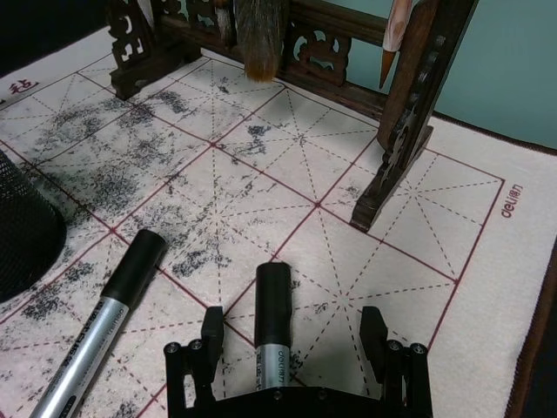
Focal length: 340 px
- Let me know how far beyond the surface at (359,356) the surface at (187,217) sits along the viewing direction. Use m.
- The gap is 0.057 m.
- Say the depth of the surface at (117,177). Use m.
- Maybe 0.258 m.
- What distance separates the surface at (15,343) from the camera? Use m.
- Its depth is about 0.186 m.
- In terms of depth, which comes first from the camera: the surface at (239,153) or the surface at (428,101)?
- The closer one is the surface at (428,101).
